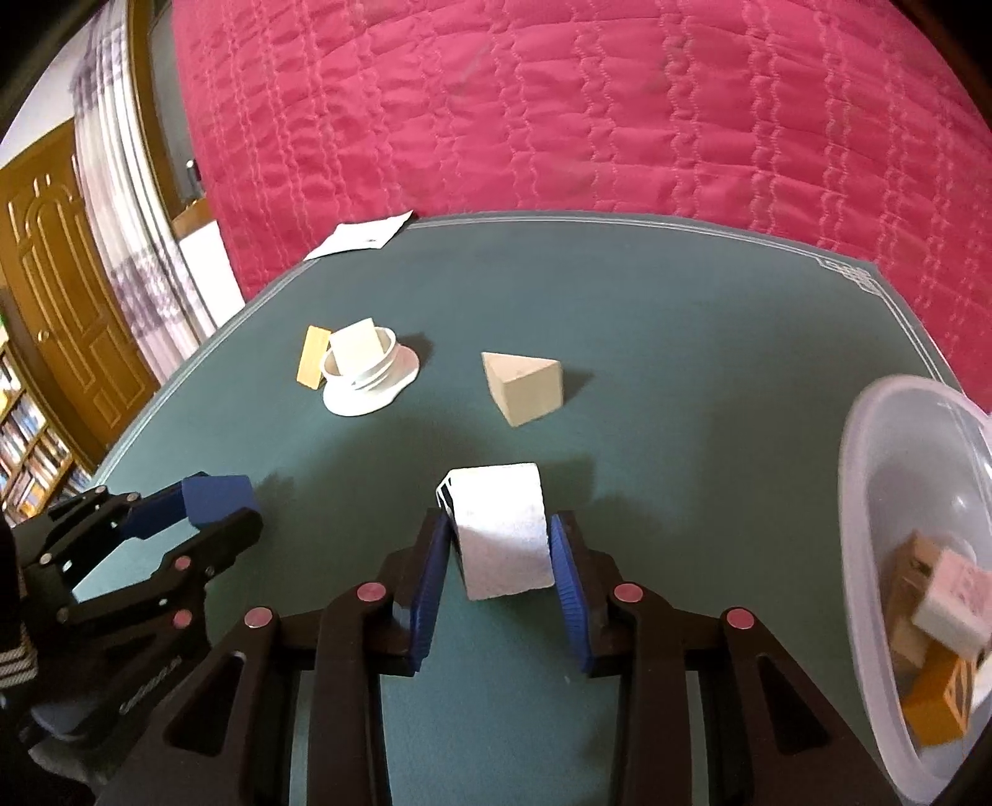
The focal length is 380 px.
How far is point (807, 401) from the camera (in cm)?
16.5
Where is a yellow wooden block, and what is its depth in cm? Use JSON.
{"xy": [312, 355], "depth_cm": 24.0}
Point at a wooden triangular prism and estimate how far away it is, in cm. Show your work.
Position in the image: (524, 388)
Opposite edges: (519, 356), (536, 419)
Apparent size = sqrt((536 - 519)^2 + (419 - 356)^2) = 65 px
True size ≈ 3.2 cm
Distance = focal length * true size / apparent size = 380 * 3.2 / 65 = 18.7 cm
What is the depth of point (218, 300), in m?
1.42
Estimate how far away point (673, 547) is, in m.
0.13
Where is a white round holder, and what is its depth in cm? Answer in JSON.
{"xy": [372, 379], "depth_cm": 20.8}
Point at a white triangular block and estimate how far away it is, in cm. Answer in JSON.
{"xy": [503, 537], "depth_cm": 11.5}
